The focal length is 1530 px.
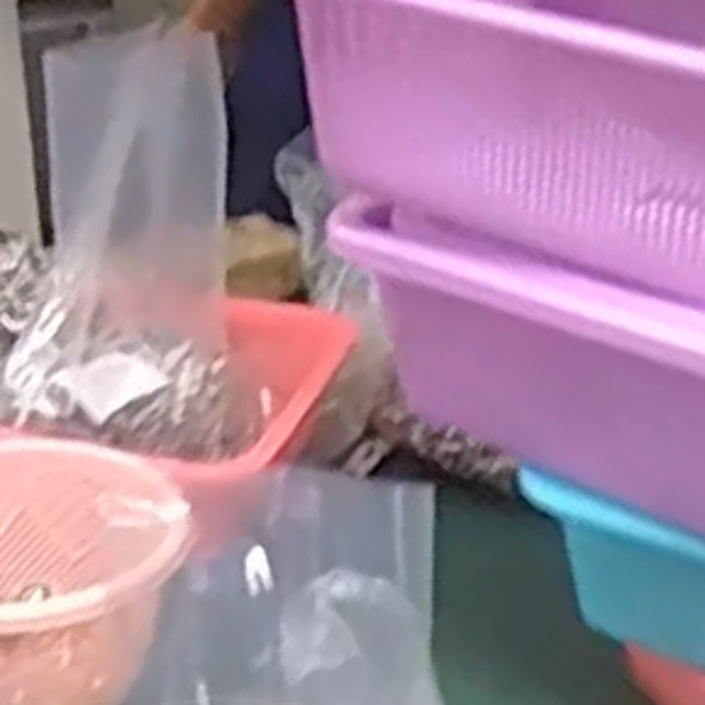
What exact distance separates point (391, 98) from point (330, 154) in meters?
0.030

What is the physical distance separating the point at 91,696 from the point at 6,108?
19.06 inches

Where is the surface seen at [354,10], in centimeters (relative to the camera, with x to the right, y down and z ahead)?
(0.0, -11.8, 53.8)

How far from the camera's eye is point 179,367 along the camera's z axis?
79.0cm

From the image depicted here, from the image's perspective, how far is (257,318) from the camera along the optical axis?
32.65 inches

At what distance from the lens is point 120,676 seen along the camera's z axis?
2.053 ft

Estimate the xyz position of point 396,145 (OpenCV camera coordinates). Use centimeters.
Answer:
(1.6, -7.7, 57.8)

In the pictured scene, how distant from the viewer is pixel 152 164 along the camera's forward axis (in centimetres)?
78.4

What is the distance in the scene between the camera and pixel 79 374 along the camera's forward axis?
2.488 ft

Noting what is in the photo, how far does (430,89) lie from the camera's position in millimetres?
571

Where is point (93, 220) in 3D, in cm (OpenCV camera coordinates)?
(-13.2, -6.7, 77.8)

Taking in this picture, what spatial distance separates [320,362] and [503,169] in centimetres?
24.7

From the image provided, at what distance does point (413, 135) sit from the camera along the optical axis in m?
0.578

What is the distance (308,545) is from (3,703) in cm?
15.0

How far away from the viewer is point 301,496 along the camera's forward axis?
1.920 ft

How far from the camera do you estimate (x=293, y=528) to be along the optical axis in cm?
58.3
